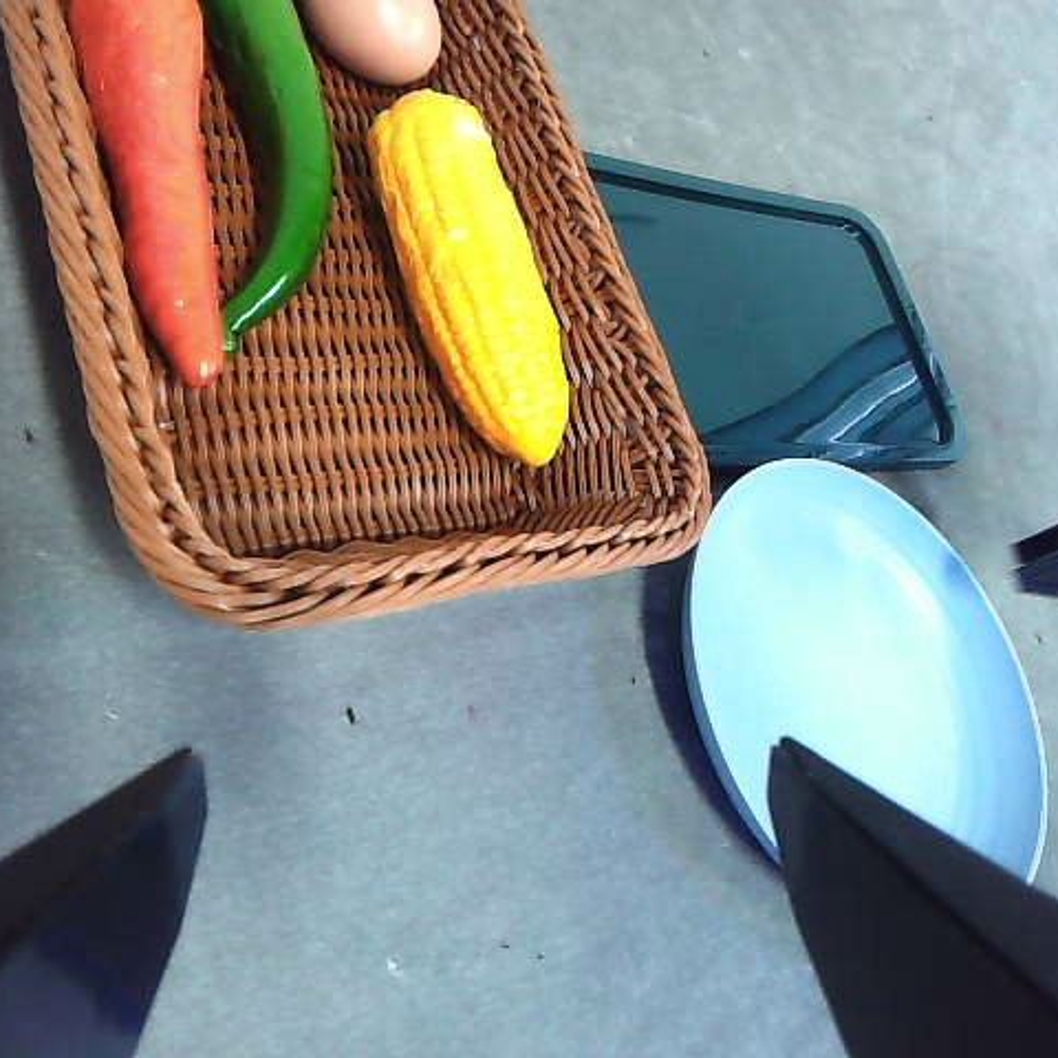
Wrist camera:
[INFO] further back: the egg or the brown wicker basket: the egg
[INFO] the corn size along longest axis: 138mm
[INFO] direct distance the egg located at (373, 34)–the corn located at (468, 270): 115mm
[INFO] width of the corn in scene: 46mm
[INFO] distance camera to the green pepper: 342mm
